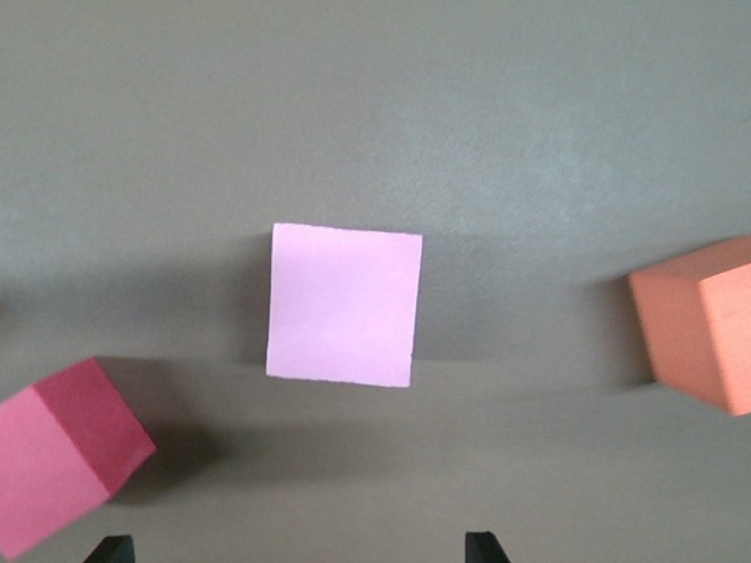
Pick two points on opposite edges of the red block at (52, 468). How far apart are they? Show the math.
True size ~ 6.0 cm
Opposite edges: (6, 399), (83, 515)
Size in pixels = sqrt((83 - 6)**2 + (515 - 399)**2) = 139 px
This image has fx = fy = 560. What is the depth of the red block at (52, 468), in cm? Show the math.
Depth = focal length * true size / size in pixels = 560 * 6.0 / 139 = 24.2 cm
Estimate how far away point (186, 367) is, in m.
0.293
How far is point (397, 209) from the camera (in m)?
0.277
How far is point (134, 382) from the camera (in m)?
0.295
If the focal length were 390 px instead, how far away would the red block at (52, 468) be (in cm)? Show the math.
Depth = focal length * true size / size in pixels = 390 * 6.0 / 139 = 16.8 cm
